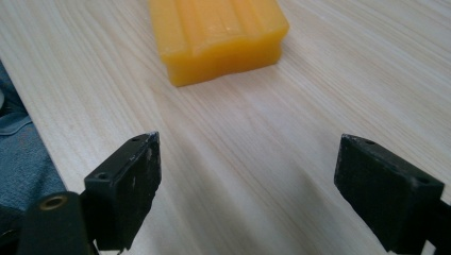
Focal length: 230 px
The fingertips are 0.7 inches off the table.
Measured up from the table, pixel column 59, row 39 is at 0.0 inches.
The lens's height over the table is 4.9 inches.
